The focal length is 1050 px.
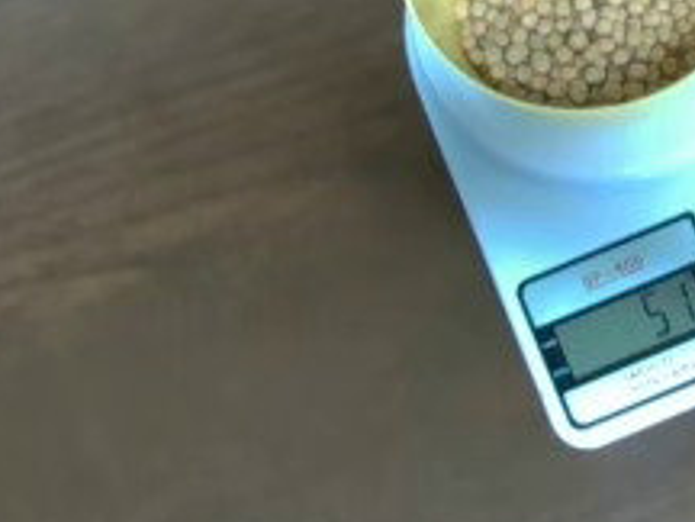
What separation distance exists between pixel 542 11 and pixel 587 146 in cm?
5.7

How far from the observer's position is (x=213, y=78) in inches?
17.32

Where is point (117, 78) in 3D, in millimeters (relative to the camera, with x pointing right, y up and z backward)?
(-90, 74, -452)

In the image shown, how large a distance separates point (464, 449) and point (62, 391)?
155mm

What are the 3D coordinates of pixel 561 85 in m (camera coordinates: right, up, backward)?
(0.072, 0.059, -0.344)

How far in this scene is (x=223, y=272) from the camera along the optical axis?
16.38 inches

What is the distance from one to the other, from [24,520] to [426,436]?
15.2 cm

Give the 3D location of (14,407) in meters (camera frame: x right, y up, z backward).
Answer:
(-0.122, -0.055, -0.424)

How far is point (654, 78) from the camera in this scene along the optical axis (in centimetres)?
33.7

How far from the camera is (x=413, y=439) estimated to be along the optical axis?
0.378m

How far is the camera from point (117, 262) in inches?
16.90

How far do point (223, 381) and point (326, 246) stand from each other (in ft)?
0.206

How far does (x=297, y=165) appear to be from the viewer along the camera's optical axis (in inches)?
16.52

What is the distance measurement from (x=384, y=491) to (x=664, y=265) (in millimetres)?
127

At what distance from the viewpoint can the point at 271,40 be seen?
43.8 cm

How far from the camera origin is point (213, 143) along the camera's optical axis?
0.432 m

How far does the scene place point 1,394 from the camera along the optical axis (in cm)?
42.8

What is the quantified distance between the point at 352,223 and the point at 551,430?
11.0 centimetres
